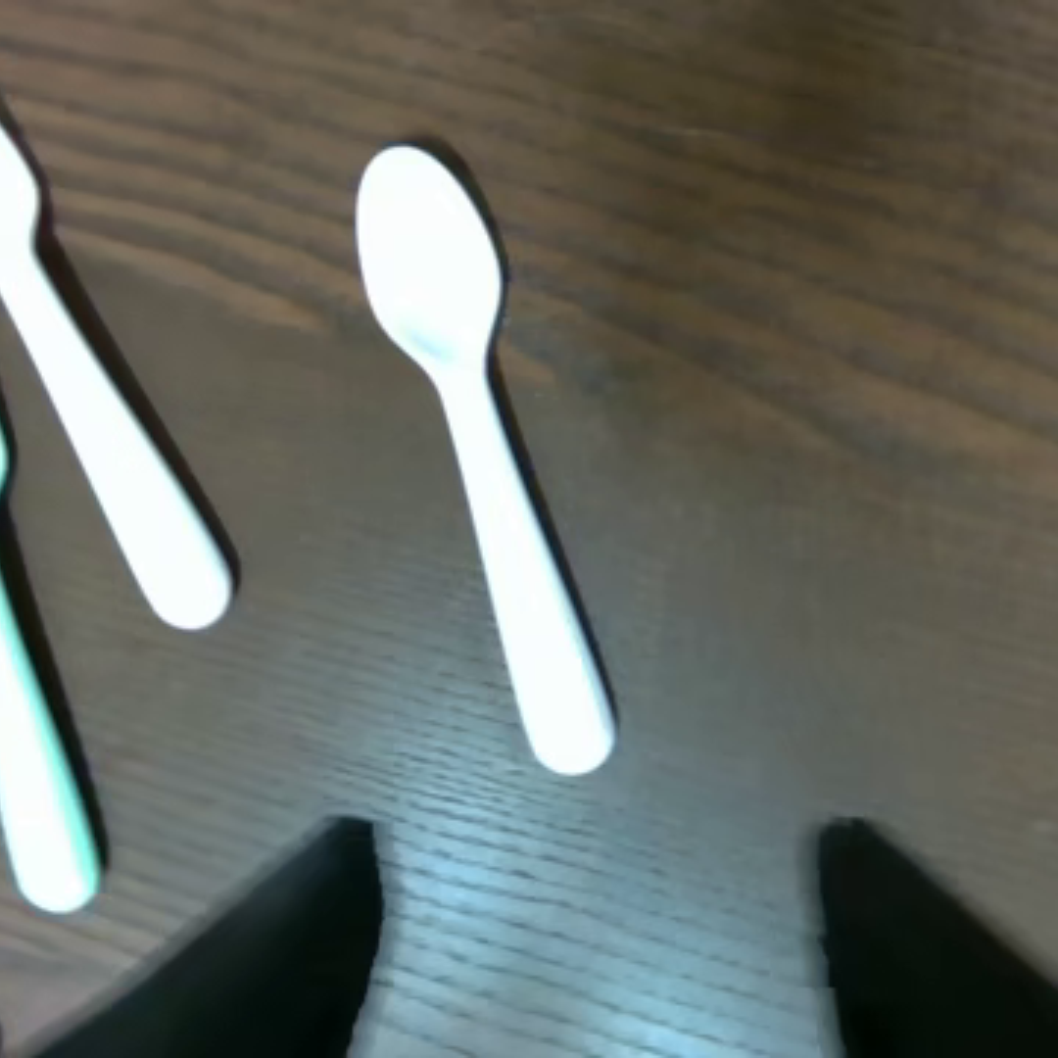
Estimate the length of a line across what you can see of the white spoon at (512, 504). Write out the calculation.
Actual span ~ 16.3 cm
Edges: (393, 146), (599, 765)
Span in the image = sqrt((599 - 393)**2 + (765 - 146)**2) = 652 px
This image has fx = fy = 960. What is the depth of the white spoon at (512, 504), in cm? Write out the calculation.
Depth = focal length * actual span / span in the image = 960 * 16.3 / 652 = 24.0 cm
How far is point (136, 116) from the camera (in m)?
0.243
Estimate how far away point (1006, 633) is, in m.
0.244
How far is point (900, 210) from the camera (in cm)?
23.8
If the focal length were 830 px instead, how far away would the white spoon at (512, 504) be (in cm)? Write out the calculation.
Depth = focal length * actual span / span in the image = 830 * 16.3 / 652 = 20.8 cm
